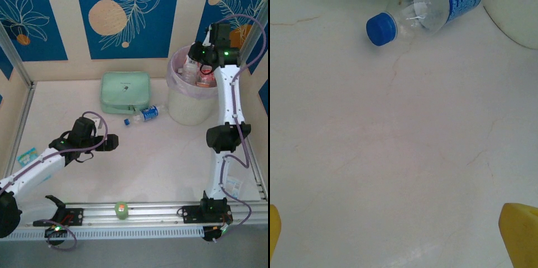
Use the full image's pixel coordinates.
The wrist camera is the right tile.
How far left or right of the fingertips is the blue-capped bottle @ (424,17)? Reply in plain English. 1.8 inches right to line up with the blue-capped bottle @ (424,17).
After going 4.3 inches forward, am I still short of the blue-capped bottle @ (424,17)? Answer yes or no. Yes
